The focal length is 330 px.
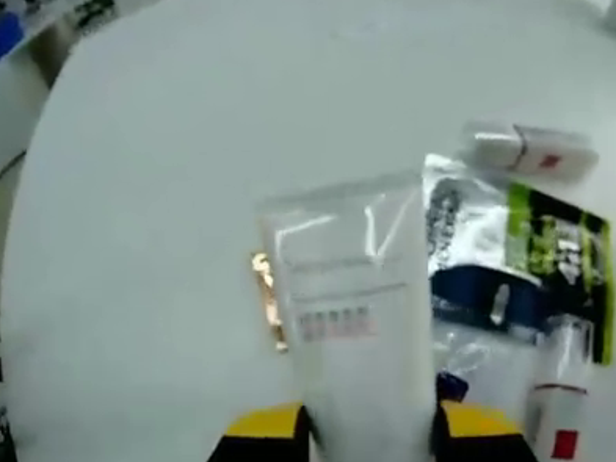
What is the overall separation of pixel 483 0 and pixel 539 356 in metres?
0.603

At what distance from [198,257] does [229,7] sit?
47.5 cm

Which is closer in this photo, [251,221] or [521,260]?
[521,260]

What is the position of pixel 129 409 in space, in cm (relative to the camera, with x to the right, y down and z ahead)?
(-11.6, 10.4, 16.3)

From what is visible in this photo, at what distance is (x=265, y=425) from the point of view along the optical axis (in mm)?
87

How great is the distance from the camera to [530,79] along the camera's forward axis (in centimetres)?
29.0

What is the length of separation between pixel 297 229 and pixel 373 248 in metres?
0.022

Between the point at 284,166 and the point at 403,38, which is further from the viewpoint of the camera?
the point at 403,38

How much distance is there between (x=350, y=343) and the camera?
9.2 centimetres

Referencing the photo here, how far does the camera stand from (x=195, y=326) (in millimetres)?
186

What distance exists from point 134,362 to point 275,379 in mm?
95

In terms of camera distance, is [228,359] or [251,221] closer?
[228,359]

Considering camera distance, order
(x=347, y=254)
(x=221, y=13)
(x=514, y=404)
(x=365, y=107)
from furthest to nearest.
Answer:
(x=221, y=13), (x=365, y=107), (x=514, y=404), (x=347, y=254)

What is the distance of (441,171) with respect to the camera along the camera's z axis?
222 mm

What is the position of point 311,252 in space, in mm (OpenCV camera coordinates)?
(1, 6, 93)

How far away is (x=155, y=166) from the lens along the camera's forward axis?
0.866 ft

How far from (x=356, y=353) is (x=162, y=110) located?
32.0 centimetres

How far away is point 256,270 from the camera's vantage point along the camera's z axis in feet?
0.658

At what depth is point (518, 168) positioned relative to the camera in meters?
0.212

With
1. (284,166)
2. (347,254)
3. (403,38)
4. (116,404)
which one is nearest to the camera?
(347,254)

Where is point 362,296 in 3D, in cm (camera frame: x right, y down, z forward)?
(1.5, 1.8, 9.1)

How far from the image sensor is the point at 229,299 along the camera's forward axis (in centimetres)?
19.3
